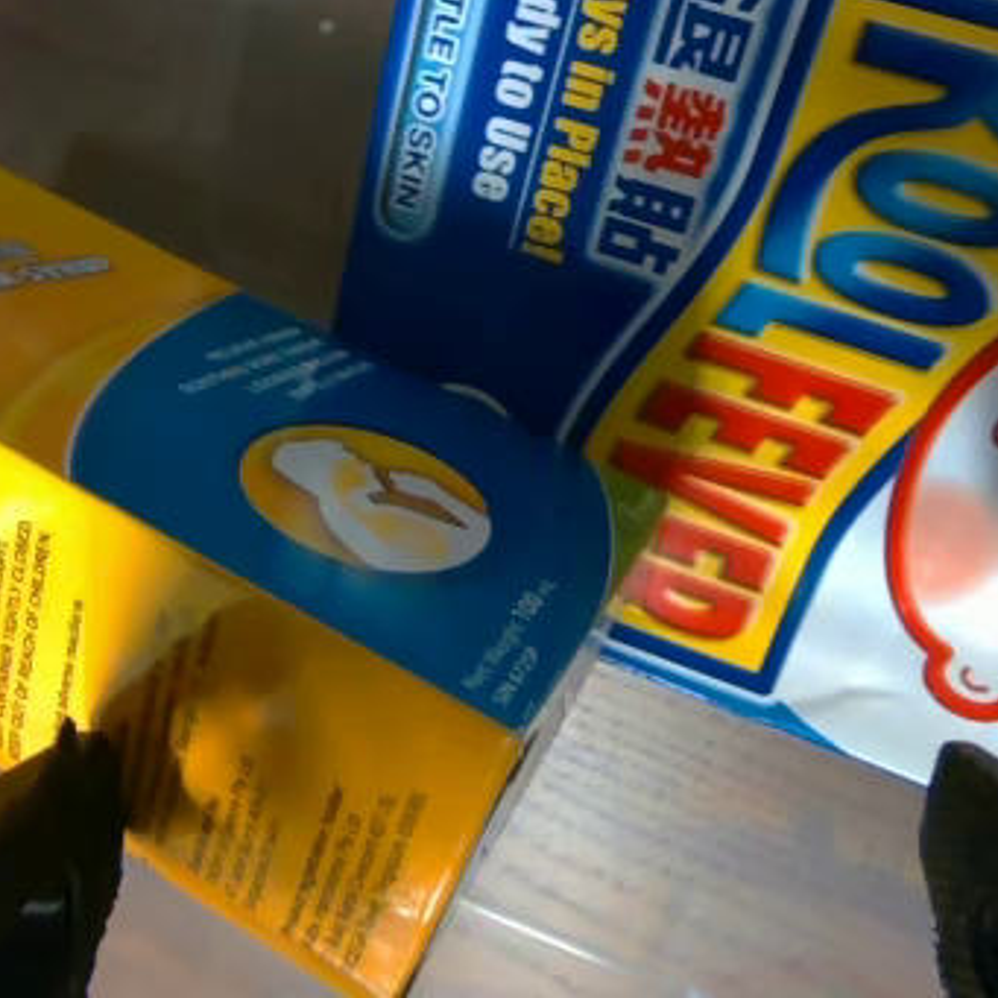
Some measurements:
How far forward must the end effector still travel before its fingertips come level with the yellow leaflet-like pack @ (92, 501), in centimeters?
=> 0.8 cm
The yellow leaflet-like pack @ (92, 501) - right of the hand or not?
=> no
